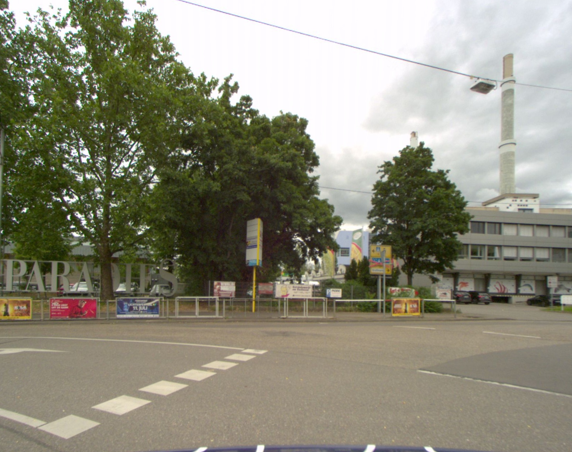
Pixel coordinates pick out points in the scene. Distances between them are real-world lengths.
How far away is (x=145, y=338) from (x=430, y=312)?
706 inches

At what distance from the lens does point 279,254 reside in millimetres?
20609

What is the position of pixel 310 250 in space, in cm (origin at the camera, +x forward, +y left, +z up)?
(2242, -159, -170)

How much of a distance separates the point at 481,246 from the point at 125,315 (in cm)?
4874

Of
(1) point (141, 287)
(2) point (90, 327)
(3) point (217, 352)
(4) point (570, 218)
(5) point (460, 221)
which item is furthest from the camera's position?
(4) point (570, 218)

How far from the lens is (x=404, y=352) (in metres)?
7.96

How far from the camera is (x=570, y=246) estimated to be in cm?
4874

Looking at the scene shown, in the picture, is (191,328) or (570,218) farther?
(570,218)

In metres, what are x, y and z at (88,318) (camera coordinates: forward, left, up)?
(13.15, 8.62, -3.97)

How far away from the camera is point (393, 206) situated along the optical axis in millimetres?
22060

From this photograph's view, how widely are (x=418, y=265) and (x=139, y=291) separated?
2023cm

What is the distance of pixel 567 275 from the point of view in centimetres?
5141

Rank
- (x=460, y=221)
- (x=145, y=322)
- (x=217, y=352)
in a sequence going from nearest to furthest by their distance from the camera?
(x=217, y=352)
(x=145, y=322)
(x=460, y=221)

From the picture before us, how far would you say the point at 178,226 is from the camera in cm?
1619

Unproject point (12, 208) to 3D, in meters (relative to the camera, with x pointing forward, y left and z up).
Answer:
(22.07, 19.31, 1.24)

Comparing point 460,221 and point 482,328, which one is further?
point 460,221

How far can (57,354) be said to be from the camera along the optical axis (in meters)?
6.61

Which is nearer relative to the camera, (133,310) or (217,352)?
(217,352)

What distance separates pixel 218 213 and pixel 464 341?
1671 centimetres

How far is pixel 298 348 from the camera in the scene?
320 inches

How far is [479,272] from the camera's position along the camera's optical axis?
47.2 m

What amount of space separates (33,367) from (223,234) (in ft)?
49.8

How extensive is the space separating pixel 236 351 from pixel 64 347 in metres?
4.33
